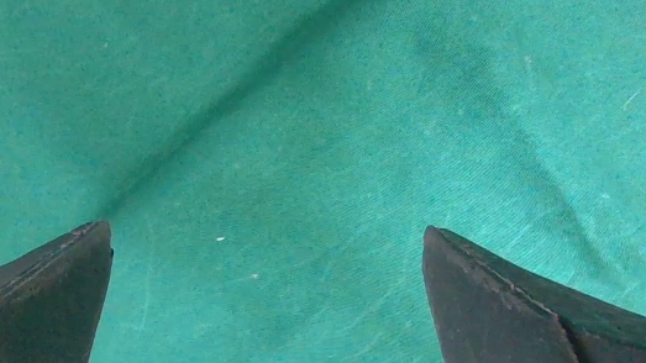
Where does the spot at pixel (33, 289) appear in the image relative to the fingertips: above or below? below
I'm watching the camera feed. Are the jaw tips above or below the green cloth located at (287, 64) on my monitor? below
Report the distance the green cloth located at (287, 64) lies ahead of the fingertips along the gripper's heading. 65 millimetres
